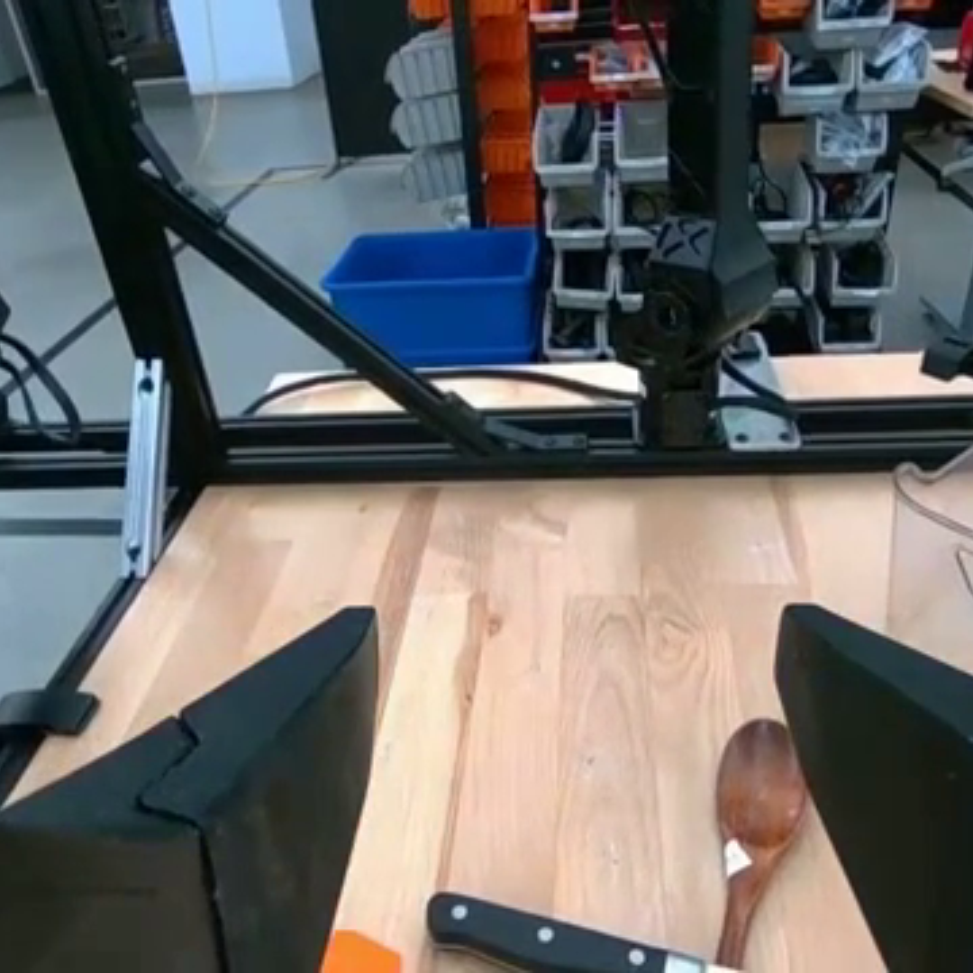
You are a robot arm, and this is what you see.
Operator: From the tips of the fingers, how far is it to the knife, in centimeters?
Robot: 28.7
